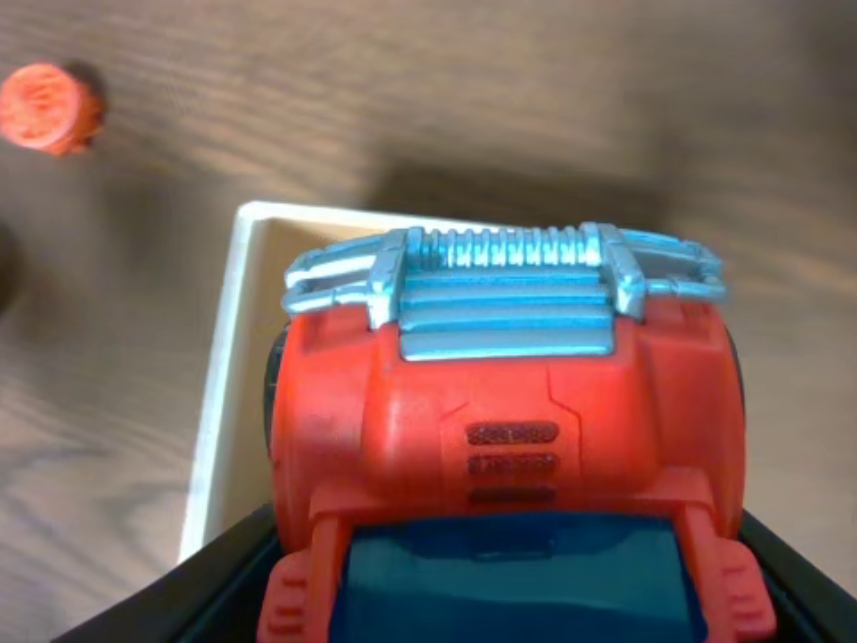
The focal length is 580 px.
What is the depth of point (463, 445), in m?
0.068
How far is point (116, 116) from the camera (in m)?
0.374
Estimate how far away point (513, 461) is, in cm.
6.8
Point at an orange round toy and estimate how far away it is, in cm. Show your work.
Location: (47, 104)
Edges: (24, 145), (71, 75)
Apparent size = sqrt((71 - 24)**2 + (145 - 75)**2) = 84 px
Physical size ~ 5.2 cm
Depth = focal length * physical size / apparent size = 580 * 5.2 / 84 = 35.9 cm
